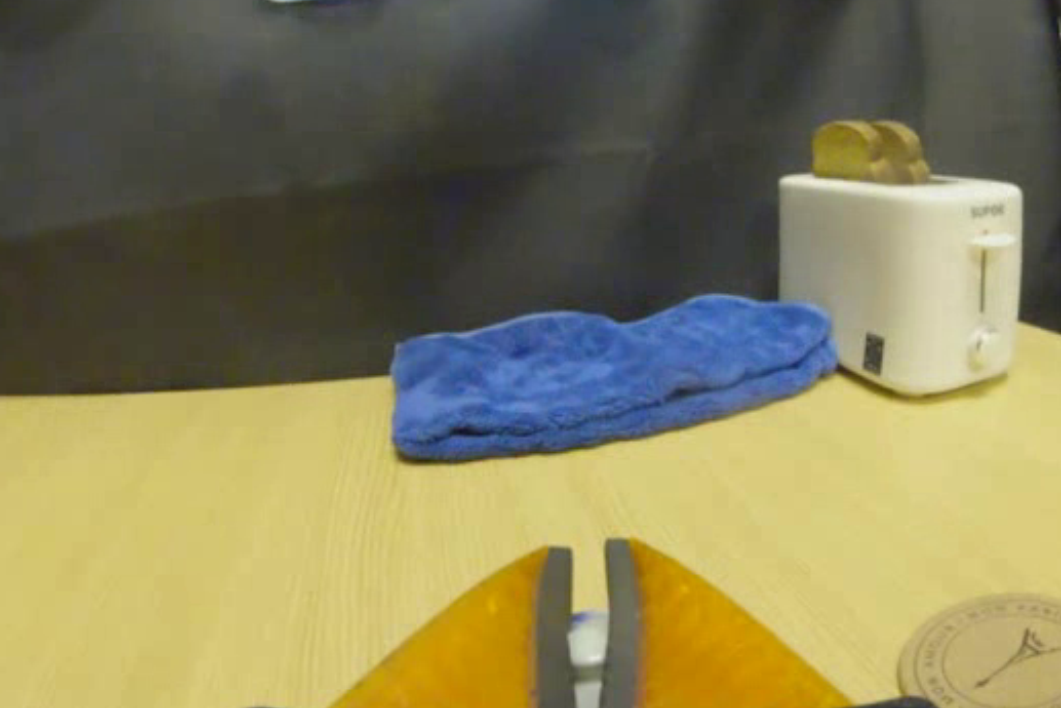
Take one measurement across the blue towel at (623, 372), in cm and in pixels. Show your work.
Physical span ≈ 32.7 cm
Edge pixels: (396, 397), (831, 351)
Apparent span = √((831 - 396)² + (397 - 351)²) = 437 px
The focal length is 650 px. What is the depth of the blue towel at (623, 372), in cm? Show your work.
Distance from the camera = focal length × physical span / apparent span = 650 × 32.7 / 437 = 48.6 cm
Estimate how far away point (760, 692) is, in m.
0.076
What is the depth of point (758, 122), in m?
0.608
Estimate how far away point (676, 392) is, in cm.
43.7
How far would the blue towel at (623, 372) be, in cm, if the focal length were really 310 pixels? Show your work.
Distance from the camera = focal length × physical span / apparent span = 310 × 32.7 / 437 = 23.2 cm
